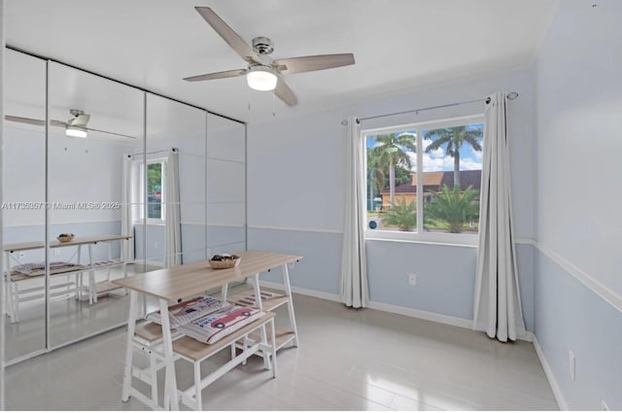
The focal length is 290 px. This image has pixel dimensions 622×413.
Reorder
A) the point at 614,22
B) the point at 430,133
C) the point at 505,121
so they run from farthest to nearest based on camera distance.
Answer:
the point at 430,133 > the point at 505,121 > the point at 614,22

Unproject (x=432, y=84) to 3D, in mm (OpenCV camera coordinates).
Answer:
(1256, -1261, 3014)

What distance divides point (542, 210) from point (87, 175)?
13.0ft

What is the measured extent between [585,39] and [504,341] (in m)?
2.36

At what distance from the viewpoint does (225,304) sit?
85.1 inches

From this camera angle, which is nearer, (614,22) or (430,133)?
(614,22)

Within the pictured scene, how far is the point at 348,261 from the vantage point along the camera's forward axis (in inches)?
137

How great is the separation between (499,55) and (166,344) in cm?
323

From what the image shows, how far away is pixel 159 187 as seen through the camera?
11.2ft

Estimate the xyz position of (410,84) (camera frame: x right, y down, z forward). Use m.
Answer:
(1.03, -1.27, 3.03)

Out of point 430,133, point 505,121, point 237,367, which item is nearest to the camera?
point 237,367

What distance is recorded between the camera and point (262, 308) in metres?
2.36

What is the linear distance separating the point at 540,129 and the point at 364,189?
1.75 metres

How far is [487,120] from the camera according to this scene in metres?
2.74

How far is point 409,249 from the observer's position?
3230 mm

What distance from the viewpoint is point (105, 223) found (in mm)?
2938

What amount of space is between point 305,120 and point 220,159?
1.40 m

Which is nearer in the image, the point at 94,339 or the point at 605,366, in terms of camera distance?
the point at 605,366

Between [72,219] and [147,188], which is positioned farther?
[147,188]

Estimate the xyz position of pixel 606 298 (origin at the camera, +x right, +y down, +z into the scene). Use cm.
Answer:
(119, 37, 118)

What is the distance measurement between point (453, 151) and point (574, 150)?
5.09ft

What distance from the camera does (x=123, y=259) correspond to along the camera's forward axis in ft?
10.1

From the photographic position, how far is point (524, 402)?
1.84 meters
